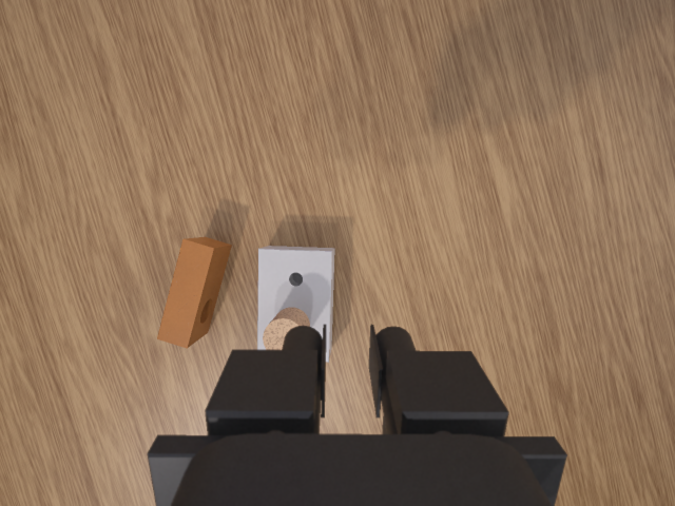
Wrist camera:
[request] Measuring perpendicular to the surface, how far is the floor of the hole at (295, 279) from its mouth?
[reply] 0.5 in
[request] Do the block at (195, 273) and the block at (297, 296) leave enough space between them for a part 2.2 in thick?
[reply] no
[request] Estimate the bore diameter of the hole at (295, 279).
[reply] 0.3 in
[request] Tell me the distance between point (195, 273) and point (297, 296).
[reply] 2.5 in
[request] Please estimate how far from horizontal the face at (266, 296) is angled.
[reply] 0 degrees
